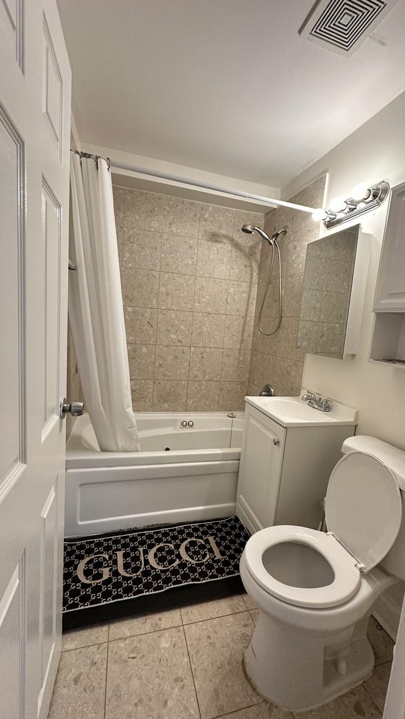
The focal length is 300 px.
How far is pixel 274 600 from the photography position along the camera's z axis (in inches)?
39.2

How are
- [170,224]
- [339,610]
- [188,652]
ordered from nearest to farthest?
[339,610] → [188,652] → [170,224]

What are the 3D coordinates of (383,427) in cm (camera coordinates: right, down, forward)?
(91, 34, 150)

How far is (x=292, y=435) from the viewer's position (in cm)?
154

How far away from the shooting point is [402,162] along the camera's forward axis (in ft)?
4.78

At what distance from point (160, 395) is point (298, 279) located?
155 cm

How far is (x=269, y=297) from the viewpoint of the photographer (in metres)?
2.67

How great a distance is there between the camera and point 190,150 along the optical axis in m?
2.15

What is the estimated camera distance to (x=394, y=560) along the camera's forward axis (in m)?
1.09

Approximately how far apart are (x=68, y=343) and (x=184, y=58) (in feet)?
5.30

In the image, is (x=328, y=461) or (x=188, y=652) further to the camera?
(x=328, y=461)

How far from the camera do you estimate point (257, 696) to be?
1.11m

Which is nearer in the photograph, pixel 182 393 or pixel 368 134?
pixel 368 134

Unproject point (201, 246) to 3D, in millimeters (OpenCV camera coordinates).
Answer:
(-9, -1025, 2709)

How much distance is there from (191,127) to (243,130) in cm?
33

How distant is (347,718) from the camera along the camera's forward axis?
1.05 meters

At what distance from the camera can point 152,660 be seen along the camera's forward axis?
3.89 feet

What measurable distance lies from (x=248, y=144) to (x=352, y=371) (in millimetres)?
1650

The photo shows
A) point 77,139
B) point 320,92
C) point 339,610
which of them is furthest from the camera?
point 77,139

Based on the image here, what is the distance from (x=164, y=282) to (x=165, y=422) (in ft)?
4.09

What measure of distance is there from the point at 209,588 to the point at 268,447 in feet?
2.51

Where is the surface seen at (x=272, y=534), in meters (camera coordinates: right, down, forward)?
(0.30, 0.75, 1.28)

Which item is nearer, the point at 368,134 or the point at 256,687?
the point at 256,687
